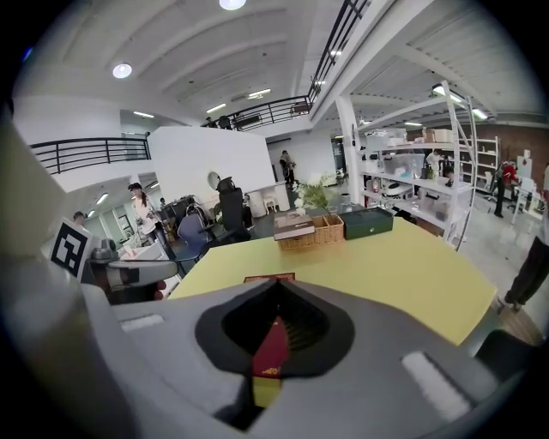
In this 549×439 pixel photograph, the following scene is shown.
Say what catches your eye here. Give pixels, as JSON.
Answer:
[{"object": "book", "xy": [271, 350]}]

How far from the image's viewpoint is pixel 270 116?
433.9 cm

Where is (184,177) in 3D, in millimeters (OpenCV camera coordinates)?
(-2828, -1188, 3376)

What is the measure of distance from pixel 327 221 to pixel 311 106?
219.22 inches

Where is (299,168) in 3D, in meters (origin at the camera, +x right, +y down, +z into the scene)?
(0.972, -2.110, 5.520)

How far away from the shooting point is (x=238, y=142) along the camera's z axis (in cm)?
314.8

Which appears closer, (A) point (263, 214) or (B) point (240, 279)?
(B) point (240, 279)

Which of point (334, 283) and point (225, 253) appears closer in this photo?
point (334, 283)

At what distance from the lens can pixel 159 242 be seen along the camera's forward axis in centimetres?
84.6

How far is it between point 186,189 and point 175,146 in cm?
142.1

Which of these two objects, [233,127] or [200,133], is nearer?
[200,133]

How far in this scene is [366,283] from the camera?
12.86 inches

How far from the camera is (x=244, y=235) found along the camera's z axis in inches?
57.05

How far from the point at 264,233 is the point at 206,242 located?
1.120 meters

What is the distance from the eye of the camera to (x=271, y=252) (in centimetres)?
60.8

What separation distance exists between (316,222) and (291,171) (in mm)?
5144

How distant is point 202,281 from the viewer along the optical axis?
1.642ft

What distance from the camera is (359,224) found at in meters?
0.507
